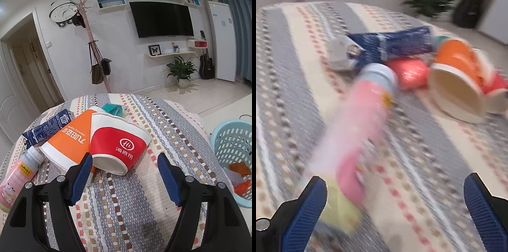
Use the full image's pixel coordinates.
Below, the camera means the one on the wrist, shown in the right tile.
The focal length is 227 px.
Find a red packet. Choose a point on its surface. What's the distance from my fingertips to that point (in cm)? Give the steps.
Where the fingertips would meet: at (396, 180), depth ≈ 13.1 cm
Red packet: at (411, 74), depth ≈ 27.0 cm
Ahead = object depth - fingertip depth = 27.0 - 13.1 = 13.9 cm
Right of the fingertips ≈ 1.8 cm
Down from the fingertips ≈ -9.2 cm
Straight-line distance = sqrt(ahead^2 + right^2 + down^2) = sqrt(13.9^2 + 1.8^2 + (-9.2)^2) = 16.8 cm
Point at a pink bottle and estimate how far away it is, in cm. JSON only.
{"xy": [356, 131], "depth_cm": 17.0}
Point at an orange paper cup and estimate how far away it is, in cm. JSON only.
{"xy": [456, 83], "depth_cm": 24.4}
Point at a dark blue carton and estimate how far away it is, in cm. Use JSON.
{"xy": [392, 44], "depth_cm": 24.5}
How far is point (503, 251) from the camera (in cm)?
6.5
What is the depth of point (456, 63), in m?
0.255
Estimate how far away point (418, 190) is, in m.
0.205
